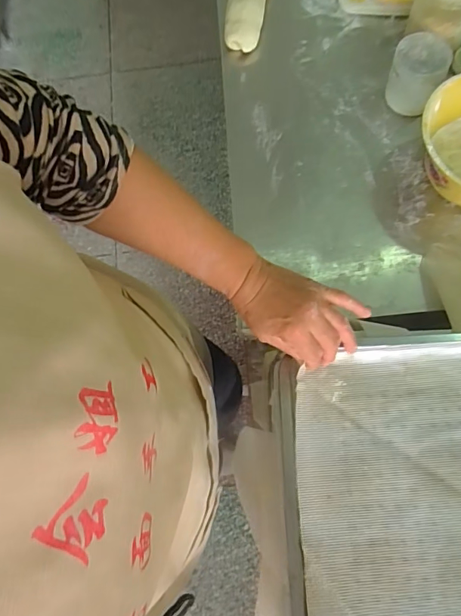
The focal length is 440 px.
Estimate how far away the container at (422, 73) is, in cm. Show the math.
Edge pixels: (430, 32), (404, 116)
Physical span ≈ 13.7 cm
Span in pixels = sqrt((430 - 404)^2 + (116 - 32)^2) = 88 px
Distance from the camera = focal length * physical span / span in pixels = 440 * 13.7 / 88 = 68.5 cm
